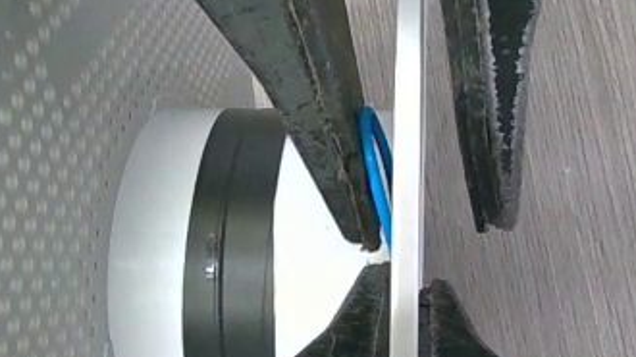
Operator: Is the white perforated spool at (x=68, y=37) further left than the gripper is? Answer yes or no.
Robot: Yes.
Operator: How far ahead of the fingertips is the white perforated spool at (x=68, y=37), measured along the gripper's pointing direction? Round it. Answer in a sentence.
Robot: Looking down the gripper's axis, the fingertips are behind the white perforated spool at (x=68, y=37) by 3 cm.
